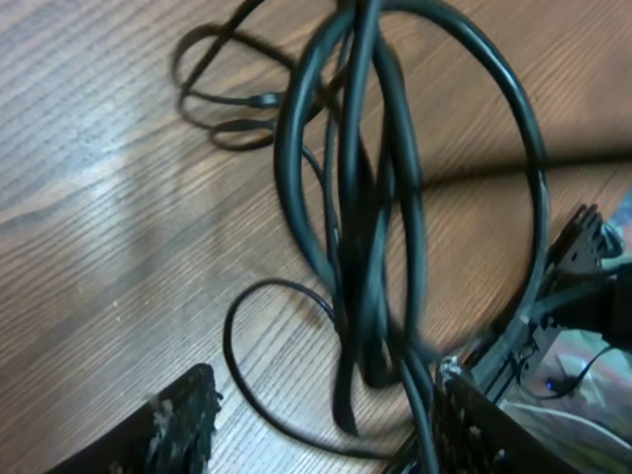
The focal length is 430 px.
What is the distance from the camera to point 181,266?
31.1cm

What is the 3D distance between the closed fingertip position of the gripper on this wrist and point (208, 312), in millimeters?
242

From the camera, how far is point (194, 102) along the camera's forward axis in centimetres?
31.2

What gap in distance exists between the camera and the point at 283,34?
0.34 meters

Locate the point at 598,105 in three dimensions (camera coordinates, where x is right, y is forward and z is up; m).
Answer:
(0.396, 0.581, 0.184)

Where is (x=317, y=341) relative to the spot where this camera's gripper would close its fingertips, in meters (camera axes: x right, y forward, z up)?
(0.000, 0.273, -0.056)

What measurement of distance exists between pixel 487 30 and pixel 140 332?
0.46 metres

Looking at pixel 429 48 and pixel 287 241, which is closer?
pixel 287 241

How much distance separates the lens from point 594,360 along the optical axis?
4.659 ft

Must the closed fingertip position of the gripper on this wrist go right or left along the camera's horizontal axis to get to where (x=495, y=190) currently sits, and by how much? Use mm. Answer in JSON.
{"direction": "right", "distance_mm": 202}

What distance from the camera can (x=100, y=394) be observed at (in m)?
0.29

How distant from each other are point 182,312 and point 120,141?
0.12 metres

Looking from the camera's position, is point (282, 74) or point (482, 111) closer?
point (282, 74)

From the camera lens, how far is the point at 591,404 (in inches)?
62.47

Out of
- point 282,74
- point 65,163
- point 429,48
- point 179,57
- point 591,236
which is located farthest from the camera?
point 591,236

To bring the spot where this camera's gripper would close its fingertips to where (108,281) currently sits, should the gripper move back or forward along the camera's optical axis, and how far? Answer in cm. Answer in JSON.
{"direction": "forward", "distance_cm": 19.3}

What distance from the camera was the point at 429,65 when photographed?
0.42m

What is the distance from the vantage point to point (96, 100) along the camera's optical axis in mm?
281

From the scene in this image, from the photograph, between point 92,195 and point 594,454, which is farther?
point 594,454

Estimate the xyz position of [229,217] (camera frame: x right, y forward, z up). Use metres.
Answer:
(-0.065, 0.328, 0.014)

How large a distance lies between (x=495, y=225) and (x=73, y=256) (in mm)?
413

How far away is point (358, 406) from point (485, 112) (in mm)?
336

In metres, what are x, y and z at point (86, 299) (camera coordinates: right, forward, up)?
(-0.149, 0.282, -0.041)

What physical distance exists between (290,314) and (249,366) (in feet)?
0.17

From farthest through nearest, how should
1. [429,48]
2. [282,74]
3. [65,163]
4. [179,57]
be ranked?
[429,48]
[282,74]
[179,57]
[65,163]

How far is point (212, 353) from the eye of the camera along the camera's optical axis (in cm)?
32.4

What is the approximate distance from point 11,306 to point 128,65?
170mm
